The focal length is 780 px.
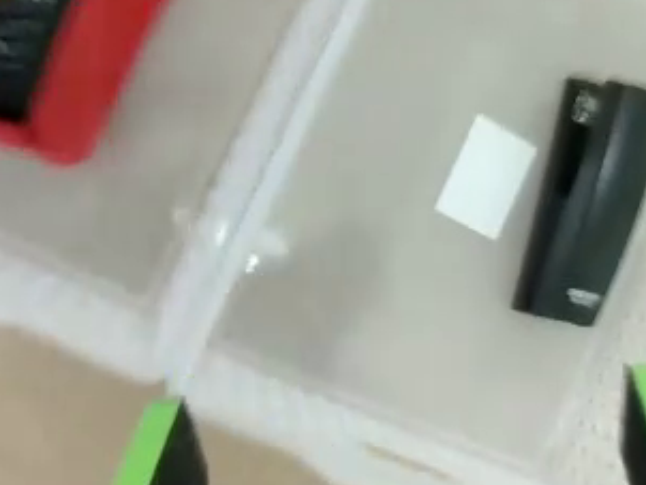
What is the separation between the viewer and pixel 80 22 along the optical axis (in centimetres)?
24.6

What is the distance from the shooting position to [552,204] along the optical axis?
359 mm

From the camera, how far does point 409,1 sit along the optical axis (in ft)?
1.156

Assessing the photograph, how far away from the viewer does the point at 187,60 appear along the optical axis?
0.336 metres

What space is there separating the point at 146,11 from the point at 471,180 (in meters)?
0.169

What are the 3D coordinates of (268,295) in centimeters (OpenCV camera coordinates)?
(-2.5, 2.4, 35.0)

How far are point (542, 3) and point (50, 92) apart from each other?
24.3 centimetres

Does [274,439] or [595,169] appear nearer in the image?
[274,439]

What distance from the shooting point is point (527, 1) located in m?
0.363

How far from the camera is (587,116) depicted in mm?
360

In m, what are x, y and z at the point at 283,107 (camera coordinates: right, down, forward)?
(-0.014, -0.048, 0.272)

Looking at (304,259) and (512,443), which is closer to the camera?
(304,259)

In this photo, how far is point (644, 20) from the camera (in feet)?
1.237

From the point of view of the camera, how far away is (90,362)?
1.114 feet

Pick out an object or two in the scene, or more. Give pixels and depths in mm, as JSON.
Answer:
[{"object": "small white label", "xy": [488, 174], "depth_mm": 366}]

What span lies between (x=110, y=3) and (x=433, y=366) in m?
0.221

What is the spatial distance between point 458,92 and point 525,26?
5.0 centimetres

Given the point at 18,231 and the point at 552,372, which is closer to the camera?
the point at 18,231
